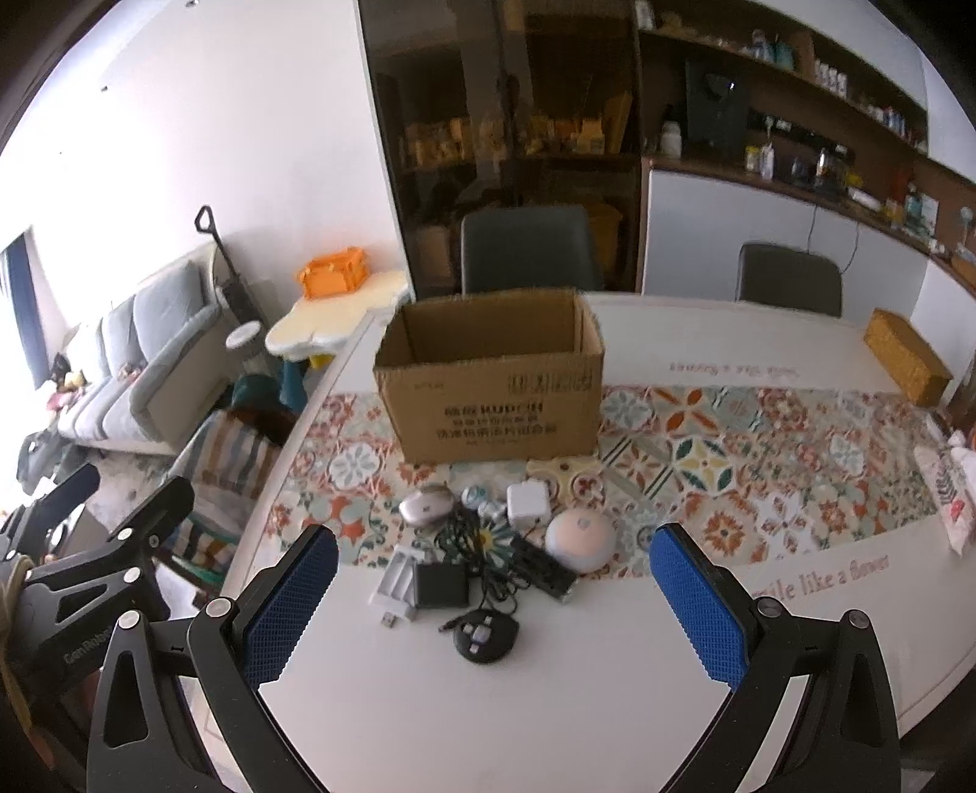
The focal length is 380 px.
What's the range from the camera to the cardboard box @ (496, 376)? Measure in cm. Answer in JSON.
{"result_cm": 36.2}

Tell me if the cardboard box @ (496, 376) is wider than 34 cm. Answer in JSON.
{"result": false}

